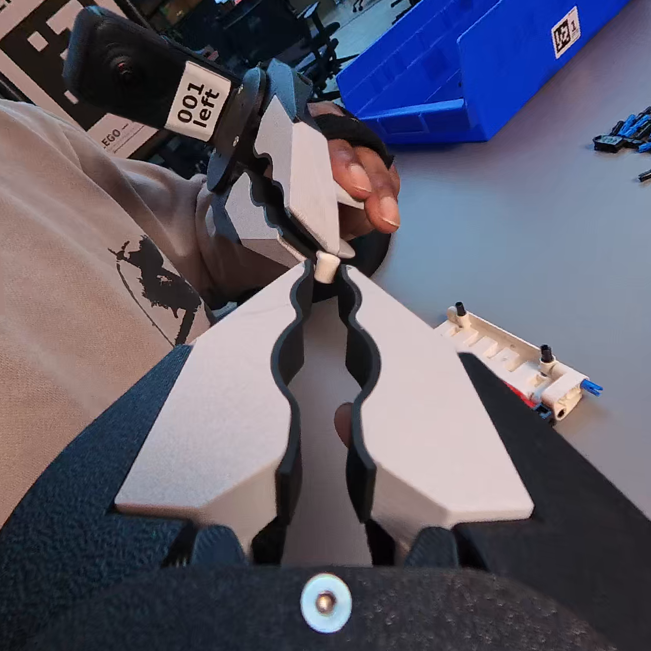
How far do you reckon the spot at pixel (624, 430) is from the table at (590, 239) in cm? It comes to 13.3 centimeters.
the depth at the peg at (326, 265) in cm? Its depth is about 14.7 centimeters.
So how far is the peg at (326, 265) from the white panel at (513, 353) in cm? Close to 14.5 centimeters.
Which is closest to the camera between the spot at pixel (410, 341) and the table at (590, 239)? The spot at pixel (410, 341) is closer to the camera.
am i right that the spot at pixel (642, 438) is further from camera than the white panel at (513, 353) no
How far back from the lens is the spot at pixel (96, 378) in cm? Estimated at 24.4 centimeters.
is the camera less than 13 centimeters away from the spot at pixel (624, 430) no
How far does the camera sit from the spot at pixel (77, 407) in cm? 22.8 centimeters or so.
